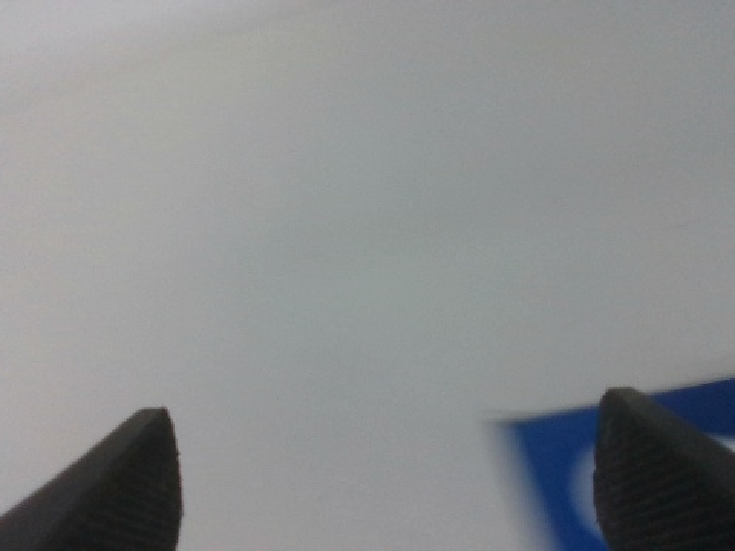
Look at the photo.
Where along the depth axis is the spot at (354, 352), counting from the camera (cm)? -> 41.6 cm
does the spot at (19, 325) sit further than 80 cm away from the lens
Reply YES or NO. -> NO
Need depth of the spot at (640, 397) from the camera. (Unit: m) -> 0.114 m
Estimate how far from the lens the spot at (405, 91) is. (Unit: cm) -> 45.9 cm
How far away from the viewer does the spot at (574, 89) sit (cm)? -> 42.2 cm
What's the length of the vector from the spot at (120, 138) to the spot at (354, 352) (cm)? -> 25.1 cm
